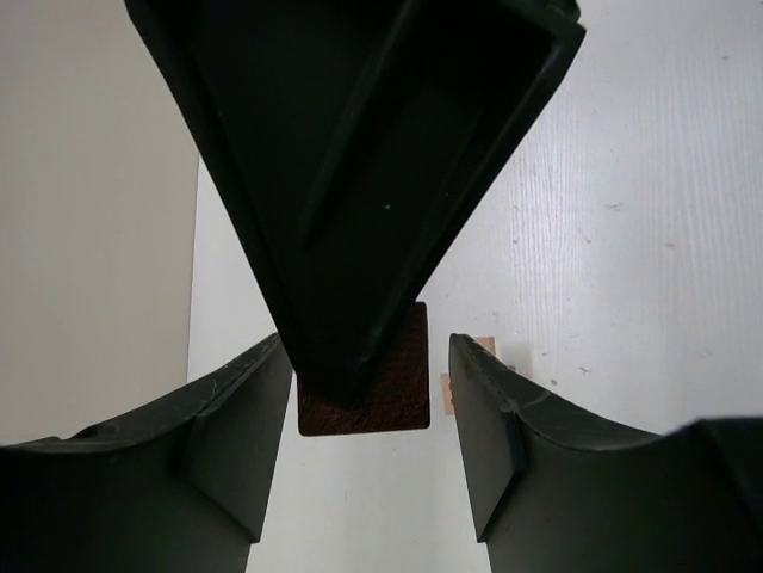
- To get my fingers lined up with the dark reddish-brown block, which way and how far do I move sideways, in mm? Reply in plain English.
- Roughly 8 mm to the right for the dark reddish-brown block.
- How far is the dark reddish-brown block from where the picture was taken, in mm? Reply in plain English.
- Roughly 102 mm.
